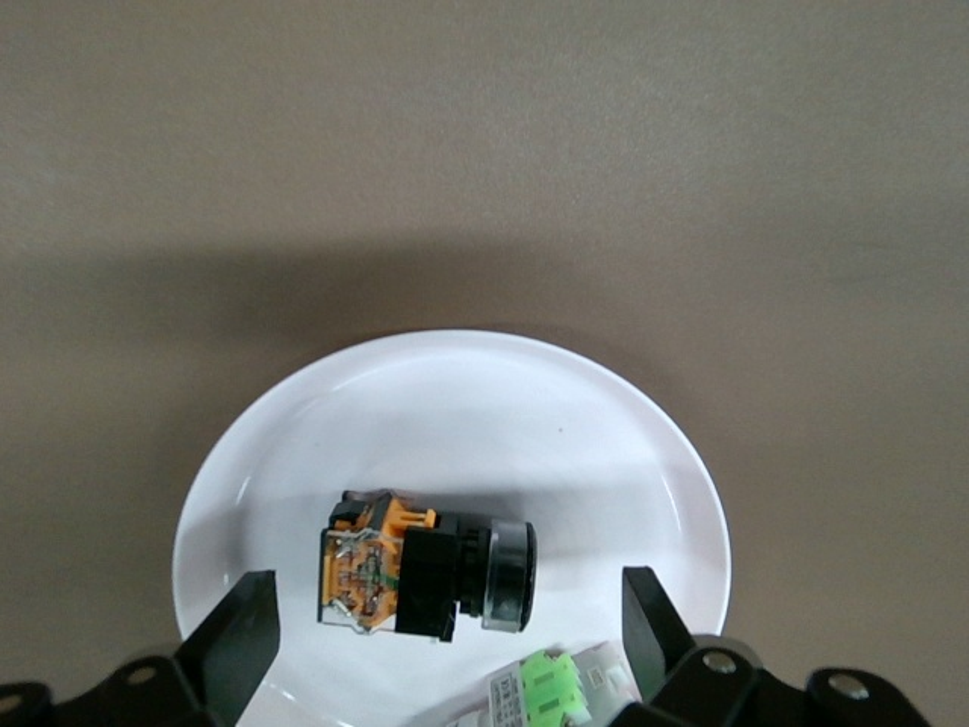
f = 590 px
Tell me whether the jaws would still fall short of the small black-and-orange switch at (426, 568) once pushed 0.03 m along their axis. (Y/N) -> N.
